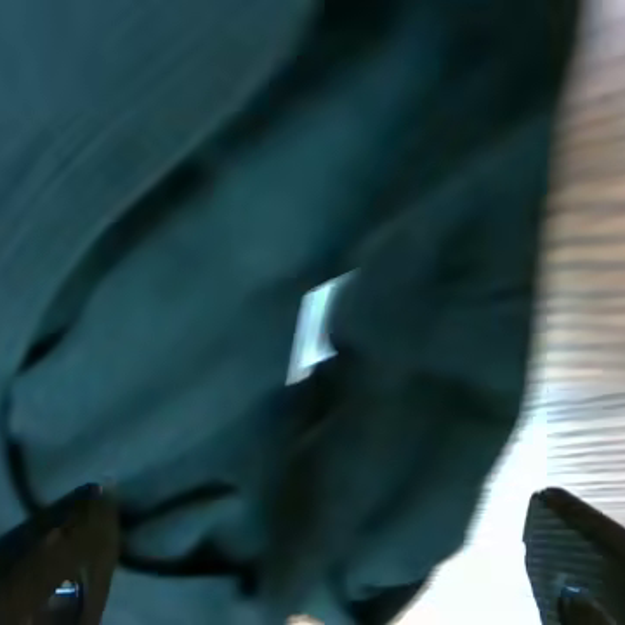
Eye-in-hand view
> If the gripper moves 6 cm in the direction it points, is it still short of the small white sewn-in label at 323,325, or not?
yep
